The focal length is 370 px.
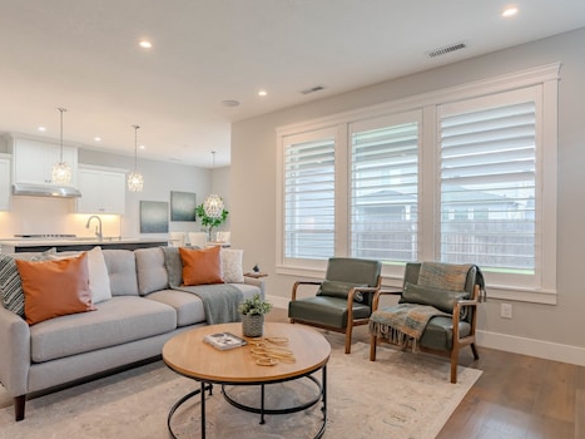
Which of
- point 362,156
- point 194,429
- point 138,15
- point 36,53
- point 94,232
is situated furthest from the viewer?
point 94,232

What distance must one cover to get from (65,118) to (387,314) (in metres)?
5.63

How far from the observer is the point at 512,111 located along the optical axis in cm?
376

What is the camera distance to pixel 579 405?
2.61m

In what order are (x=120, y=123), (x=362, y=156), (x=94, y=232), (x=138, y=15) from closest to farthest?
(x=138, y=15) → (x=362, y=156) → (x=120, y=123) → (x=94, y=232)

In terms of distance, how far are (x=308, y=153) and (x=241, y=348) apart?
353cm

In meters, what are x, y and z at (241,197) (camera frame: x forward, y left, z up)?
(5.96, 0.86, 0.35)

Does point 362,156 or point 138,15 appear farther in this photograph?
point 362,156

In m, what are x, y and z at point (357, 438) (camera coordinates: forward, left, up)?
(2.06, -0.36, -1.24)

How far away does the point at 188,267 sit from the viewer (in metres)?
3.79

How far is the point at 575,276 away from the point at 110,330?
13.0 ft

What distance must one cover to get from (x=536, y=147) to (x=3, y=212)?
8.23m

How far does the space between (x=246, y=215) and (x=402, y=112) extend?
110 inches

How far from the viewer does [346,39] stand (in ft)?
11.6

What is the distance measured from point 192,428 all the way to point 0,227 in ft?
21.9

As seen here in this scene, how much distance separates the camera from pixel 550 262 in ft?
11.6

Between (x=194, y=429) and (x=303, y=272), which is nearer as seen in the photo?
(x=194, y=429)

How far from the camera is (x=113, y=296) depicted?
128 inches

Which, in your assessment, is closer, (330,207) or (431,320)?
(431,320)

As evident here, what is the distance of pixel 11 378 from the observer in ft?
6.74

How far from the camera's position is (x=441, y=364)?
129 inches

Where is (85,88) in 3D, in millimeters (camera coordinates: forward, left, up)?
(4427, 2597, 1635)

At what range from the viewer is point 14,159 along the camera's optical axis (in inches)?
251
